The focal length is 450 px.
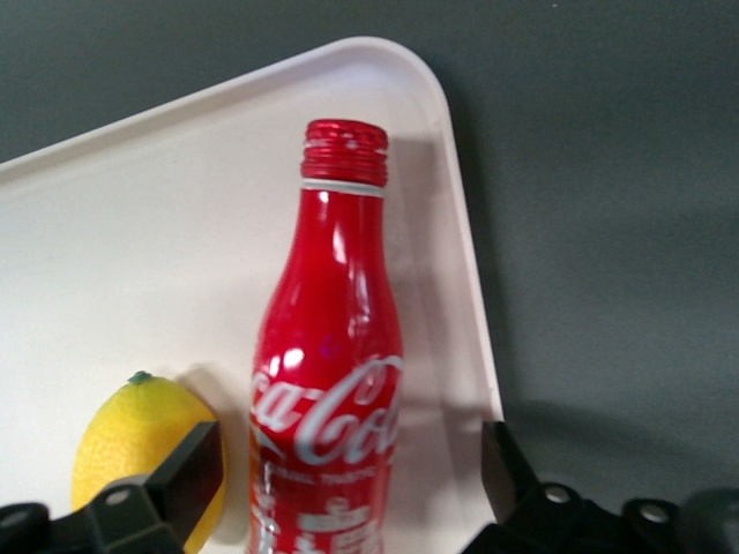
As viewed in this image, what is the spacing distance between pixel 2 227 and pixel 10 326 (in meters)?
0.055

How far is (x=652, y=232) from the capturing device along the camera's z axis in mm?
155

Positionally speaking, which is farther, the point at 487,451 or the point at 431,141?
the point at 431,141

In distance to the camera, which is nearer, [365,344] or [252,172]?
[365,344]

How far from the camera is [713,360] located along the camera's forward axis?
0.153 m

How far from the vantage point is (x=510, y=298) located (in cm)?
17.1

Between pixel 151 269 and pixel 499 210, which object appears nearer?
pixel 499 210

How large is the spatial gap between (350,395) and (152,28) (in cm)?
19.5

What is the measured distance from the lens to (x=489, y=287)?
0.568 feet

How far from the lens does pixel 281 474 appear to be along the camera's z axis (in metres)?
0.141

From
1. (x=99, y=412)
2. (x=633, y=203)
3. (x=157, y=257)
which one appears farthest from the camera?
(x=157, y=257)

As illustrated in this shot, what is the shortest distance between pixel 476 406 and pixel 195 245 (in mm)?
144

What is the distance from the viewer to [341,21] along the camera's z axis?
0.181 metres

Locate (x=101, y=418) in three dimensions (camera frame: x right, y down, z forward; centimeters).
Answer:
(-10.9, 5.6, 17.5)

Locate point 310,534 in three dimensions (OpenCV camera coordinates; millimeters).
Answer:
(-21, 83, 142)

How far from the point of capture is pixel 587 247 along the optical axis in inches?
6.37

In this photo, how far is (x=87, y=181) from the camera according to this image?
224 millimetres

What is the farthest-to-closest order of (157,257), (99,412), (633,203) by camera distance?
(157,257)
(99,412)
(633,203)

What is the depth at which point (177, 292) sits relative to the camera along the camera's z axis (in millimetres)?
212

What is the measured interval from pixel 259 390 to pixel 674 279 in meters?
0.147

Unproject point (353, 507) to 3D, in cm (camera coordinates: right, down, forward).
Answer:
(-0.7, 7.5, 14.4)

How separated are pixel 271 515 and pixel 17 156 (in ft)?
0.766

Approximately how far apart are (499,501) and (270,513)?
0.075 meters
